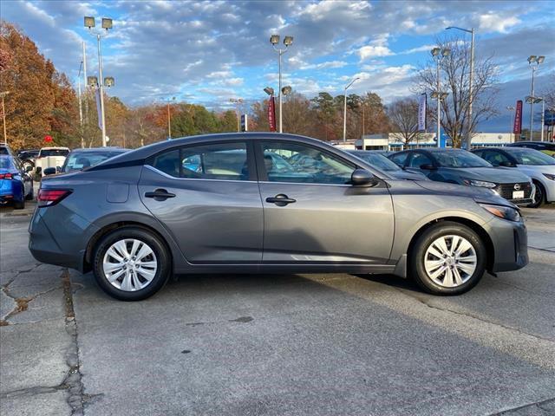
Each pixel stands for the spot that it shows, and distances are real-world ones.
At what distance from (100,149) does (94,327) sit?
754 cm

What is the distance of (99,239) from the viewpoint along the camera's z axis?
4.55 m

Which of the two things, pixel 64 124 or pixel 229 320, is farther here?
pixel 64 124

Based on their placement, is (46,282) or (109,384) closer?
(109,384)

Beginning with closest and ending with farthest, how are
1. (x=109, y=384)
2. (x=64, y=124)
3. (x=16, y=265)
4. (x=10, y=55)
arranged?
(x=109, y=384)
(x=16, y=265)
(x=10, y=55)
(x=64, y=124)

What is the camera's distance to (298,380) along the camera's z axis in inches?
119

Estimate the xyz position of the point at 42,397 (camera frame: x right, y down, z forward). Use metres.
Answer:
(-1.50, 1.21, 2.92)

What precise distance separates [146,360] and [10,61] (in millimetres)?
37577

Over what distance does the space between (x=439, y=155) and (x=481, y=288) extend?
615 cm

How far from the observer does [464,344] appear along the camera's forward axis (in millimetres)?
3520

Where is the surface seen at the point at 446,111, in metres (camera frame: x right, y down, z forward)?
(9.06, -5.19, 24.59)

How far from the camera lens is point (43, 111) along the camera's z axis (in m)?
43.2

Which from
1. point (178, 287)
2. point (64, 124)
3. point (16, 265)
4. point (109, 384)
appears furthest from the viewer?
point (64, 124)

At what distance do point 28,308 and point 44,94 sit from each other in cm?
4434

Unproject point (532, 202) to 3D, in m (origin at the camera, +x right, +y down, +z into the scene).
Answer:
(5.51, -0.12, 9.91)

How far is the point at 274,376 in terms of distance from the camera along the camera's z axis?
3.08 metres

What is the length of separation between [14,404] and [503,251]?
14.2 ft

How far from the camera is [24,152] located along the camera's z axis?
35375 millimetres

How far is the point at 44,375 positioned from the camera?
10.5 feet

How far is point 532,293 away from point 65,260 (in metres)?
4.74

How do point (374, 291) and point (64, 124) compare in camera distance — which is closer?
point (374, 291)

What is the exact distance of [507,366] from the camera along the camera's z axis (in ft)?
10.4

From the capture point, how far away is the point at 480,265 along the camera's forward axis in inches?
180
